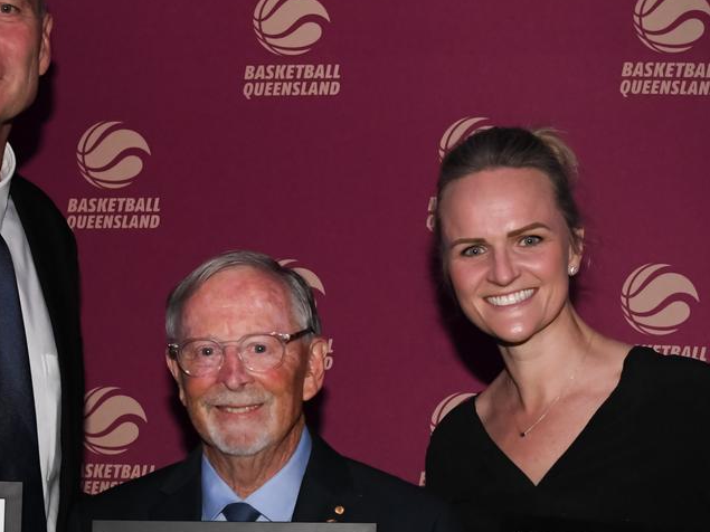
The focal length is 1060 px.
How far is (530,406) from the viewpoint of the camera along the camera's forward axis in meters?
2.75

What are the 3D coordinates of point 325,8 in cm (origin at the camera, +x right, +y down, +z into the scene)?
(-11, -90, 376)

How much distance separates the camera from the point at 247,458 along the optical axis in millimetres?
2312

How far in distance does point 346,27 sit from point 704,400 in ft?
6.09

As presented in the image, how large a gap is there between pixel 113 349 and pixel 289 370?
1591 mm

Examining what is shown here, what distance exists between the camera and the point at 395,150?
3750 mm

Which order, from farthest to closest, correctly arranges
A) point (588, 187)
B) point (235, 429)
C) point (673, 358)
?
1. point (588, 187)
2. point (673, 358)
3. point (235, 429)

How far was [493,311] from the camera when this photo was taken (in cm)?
264

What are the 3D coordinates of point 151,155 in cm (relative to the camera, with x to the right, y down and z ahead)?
(-73, -39, 376)

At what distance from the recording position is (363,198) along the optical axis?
3.74 metres

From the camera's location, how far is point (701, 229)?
371 cm

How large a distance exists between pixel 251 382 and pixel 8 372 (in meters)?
0.61

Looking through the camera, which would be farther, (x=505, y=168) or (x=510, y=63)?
(x=510, y=63)

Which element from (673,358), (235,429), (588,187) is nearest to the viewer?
(235,429)

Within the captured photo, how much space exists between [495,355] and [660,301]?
0.57 m

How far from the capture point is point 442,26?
376cm

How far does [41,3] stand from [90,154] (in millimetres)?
1131

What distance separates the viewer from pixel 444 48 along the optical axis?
375 centimetres

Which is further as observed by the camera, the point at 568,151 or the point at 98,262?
the point at 98,262

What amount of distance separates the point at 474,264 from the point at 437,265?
746 mm

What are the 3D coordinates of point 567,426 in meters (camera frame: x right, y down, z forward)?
(0.52, 0.40, 2.66)

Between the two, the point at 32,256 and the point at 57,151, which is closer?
the point at 32,256

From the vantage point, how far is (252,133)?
3.76 m
